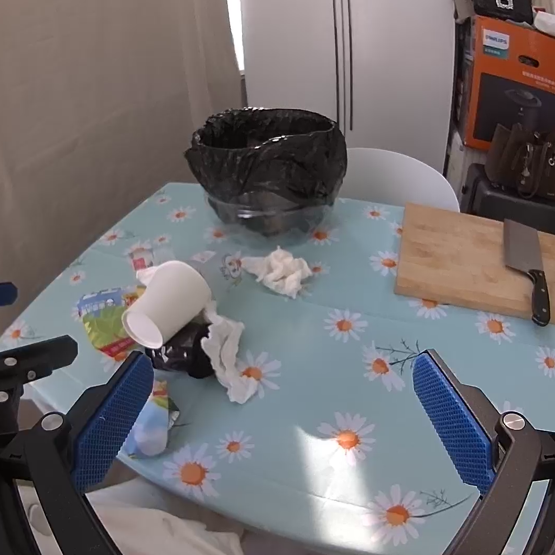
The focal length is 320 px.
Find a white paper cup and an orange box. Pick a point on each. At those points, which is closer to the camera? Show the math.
White paper cup: at (176, 294), depth ≈ 33.8 cm
Orange box: at (517, 72), depth ≈ 75.2 cm
Comparison: 33.8 < 75.2
Closer to the camera: white paper cup
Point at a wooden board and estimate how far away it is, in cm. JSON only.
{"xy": [450, 254], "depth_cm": 47.4}
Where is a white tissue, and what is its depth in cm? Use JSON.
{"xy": [278, 271], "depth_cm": 44.9}
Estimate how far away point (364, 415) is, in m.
0.307
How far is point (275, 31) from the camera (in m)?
1.228
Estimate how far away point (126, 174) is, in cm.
91.3
